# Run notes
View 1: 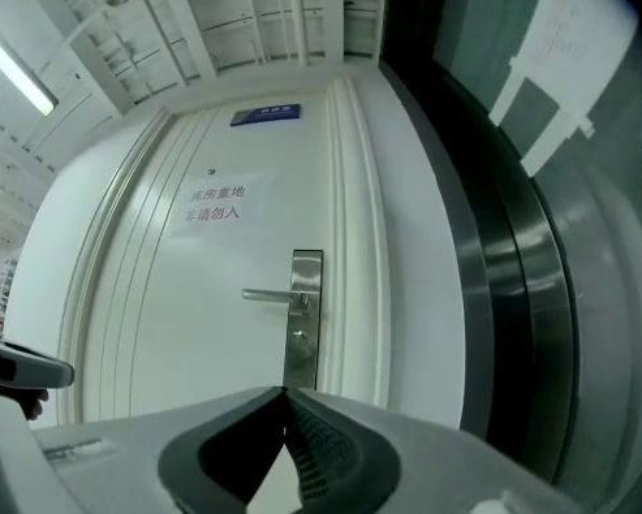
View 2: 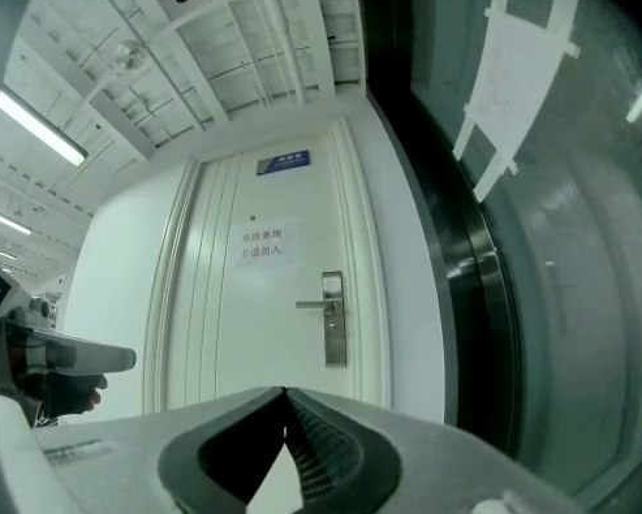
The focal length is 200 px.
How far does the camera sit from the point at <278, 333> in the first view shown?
About 39.6 centimeters.

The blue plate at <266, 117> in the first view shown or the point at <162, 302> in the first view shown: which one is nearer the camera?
The point at <162, 302> in the first view shown.

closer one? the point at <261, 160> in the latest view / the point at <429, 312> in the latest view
The point at <429, 312> in the latest view.

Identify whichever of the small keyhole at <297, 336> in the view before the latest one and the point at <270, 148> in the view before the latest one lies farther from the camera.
The point at <270, 148> in the view before the latest one.

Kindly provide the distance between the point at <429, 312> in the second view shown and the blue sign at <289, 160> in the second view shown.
About 96.3 centimeters.

